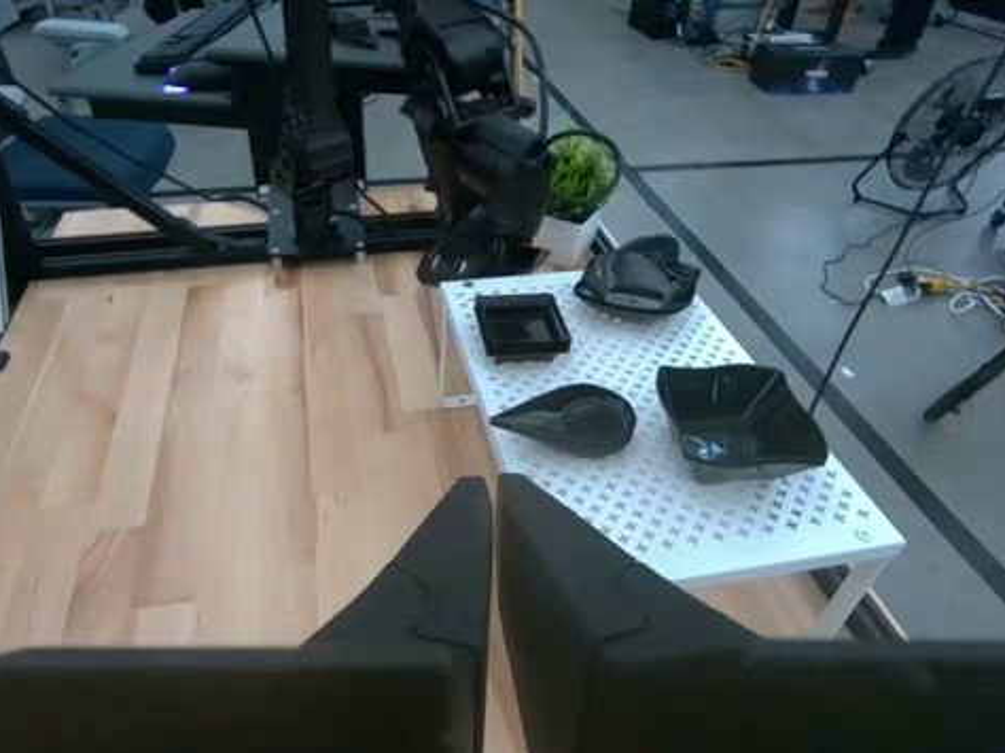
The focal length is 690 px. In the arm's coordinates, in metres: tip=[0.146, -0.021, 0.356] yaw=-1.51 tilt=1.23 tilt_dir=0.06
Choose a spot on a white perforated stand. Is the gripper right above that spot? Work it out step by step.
White perforated stand: pixel (743, 531)
Spot straight below the gripper: below the picture
Offset right in the picture ≈ 0.176 m
Offset up in the picture ≈ 0.183 m
Picture right, in the arm's axes = (cos(yaw), sin(yaw)) = (cos(-1.51), sin(-1.51)) = (0.061, -0.998)
Picture up, in the arm's axes = (-sin(yaw), cos(yaw)) = (0.998, 0.061)
Move = offset right × picture right + offset up × picture up = 0.176 × (0.061, -0.998) + 0.183 × (0.998, 0.061) = (0.193, -0.164) m
Goal = tip + move = (0.146, -0.021) + (0.193, -0.164) = (0.339, -0.185) m
Length of the move = √(0.193² + (-0.164)²) = 0.253 m
Lined up (within 0.02 m)? 0.253 ≥ 0.02, so no
